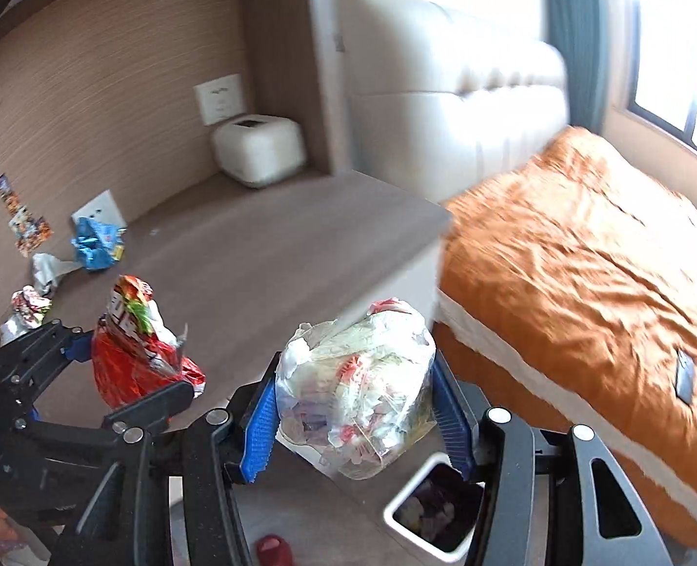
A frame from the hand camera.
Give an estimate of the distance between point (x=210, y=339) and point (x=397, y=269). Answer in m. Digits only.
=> 0.192
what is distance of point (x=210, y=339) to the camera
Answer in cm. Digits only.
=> 25.1
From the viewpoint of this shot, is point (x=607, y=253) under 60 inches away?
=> yes
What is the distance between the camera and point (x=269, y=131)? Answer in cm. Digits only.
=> 39.7
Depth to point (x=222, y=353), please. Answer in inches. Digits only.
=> 9.4
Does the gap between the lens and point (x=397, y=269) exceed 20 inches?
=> no
